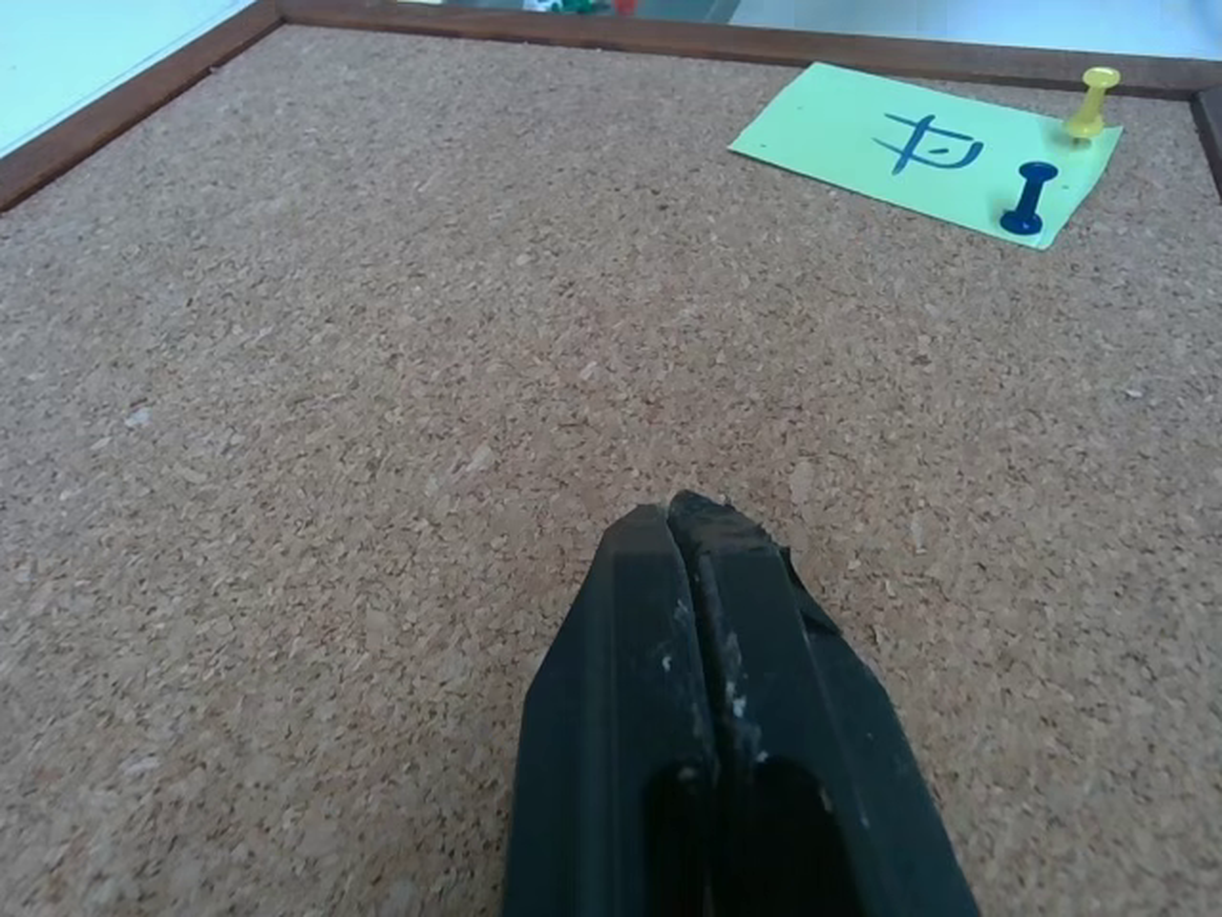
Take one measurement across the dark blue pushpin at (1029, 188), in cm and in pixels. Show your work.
True size ≈ 1.4 cm
Edge pixels: (1017, 234), (1038, 161)
Size in pixels = √((1038 − 1017)² + (234 − 161)²) = 76 px
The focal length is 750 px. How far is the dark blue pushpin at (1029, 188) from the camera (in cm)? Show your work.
Depth = focal length × true size / size in pixels = 750 × 1.4 / 76 = 13.8 cm
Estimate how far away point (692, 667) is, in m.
0.06
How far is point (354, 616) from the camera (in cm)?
10.1
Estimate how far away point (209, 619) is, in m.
0.10
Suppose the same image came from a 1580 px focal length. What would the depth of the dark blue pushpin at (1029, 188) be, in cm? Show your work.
Depth = focal length × true size / size in pixels = 1580 × 1.4 / 76 = 29.1 cm
